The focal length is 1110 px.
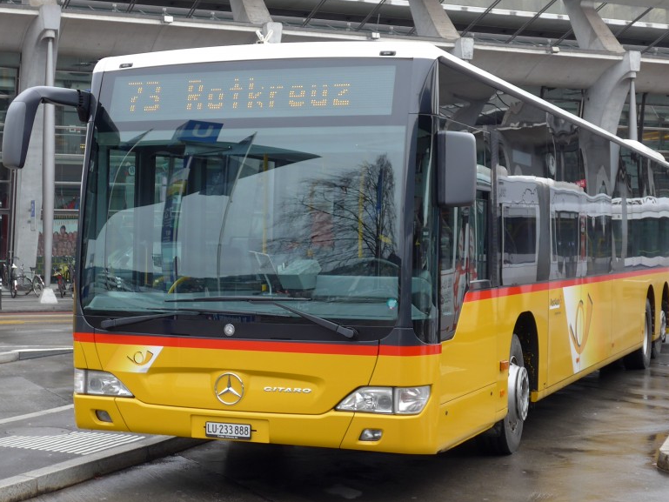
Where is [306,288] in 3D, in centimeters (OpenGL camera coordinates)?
(-17, -23, -699)

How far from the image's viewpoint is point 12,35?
120 feet

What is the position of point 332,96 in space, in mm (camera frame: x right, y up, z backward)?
(-11, 1008, -7209)

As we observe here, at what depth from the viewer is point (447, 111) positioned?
7456 millimetres

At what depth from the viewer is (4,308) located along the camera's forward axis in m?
31.0

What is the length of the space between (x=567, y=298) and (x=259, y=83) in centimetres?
471

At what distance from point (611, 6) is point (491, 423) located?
41.1 metres

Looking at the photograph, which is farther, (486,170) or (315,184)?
(486,170)

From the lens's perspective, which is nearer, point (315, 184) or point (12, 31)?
point (315, 184)

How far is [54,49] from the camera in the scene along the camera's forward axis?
3447 cm

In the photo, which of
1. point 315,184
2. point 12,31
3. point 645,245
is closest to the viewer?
point 315,184

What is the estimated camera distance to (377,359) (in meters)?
6.87

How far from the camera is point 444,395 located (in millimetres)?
7195

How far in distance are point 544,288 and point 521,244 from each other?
2.84 feet

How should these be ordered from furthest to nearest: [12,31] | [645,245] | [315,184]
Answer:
[12,31], [645,245], [315,184]

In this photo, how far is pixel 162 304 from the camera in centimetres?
730

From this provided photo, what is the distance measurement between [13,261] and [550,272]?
30231 millimetres

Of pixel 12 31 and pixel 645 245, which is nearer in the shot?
pixel 645 245

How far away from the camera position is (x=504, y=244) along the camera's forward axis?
877 cm

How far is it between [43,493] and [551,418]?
562 centimetres

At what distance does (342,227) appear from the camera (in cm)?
697

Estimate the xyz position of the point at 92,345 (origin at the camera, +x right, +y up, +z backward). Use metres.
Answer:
(-1.63, -0.64, -7.54)

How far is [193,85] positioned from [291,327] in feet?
6.00
